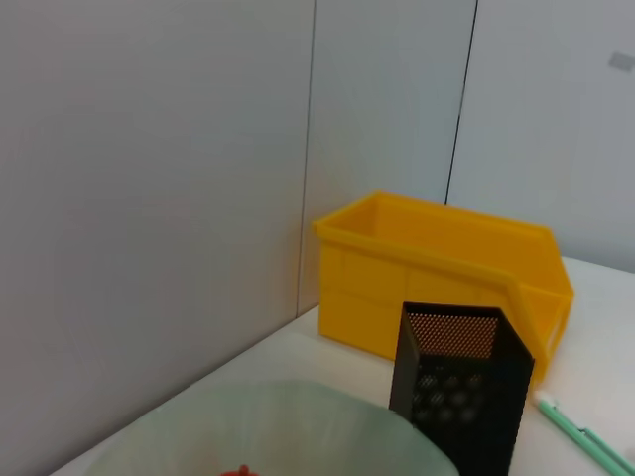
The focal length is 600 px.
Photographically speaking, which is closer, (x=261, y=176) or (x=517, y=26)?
(x=261, y=176)

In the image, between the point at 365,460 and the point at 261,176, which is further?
the point at 261,176

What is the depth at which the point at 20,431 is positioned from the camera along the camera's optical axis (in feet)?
1.26

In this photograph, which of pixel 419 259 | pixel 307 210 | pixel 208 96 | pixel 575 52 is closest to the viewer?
pixel 208 96

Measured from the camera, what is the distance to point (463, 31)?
33.14 inches

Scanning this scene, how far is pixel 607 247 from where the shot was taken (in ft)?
2.81

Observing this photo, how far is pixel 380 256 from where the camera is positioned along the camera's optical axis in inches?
20.77

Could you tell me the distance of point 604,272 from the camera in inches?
31.46

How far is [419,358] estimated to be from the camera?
37.2 cm

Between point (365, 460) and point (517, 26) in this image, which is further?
point (517, 26)

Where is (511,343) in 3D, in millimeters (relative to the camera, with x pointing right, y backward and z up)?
(136, -411, -70)

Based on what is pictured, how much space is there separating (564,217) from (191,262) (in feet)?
1.98

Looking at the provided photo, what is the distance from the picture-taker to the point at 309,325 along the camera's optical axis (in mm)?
622

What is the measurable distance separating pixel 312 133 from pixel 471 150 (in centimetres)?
40.4

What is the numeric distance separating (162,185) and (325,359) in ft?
0.77

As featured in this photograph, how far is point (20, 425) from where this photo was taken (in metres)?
0.38

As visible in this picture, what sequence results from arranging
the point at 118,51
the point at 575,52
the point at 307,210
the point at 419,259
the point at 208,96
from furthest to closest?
the point at 575,52 → the point at 307,210 → the point at 419,259 → the point at 208,96 → the point at 118,51

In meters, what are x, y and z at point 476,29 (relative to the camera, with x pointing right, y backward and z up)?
(0.230, -0.848, 0.294)

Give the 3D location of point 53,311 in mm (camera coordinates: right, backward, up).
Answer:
(-161, -381, -45)

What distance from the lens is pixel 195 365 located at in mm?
515

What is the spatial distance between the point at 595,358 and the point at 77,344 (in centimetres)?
47.4

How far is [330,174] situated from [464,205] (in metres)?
0.38

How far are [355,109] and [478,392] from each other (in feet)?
1.14
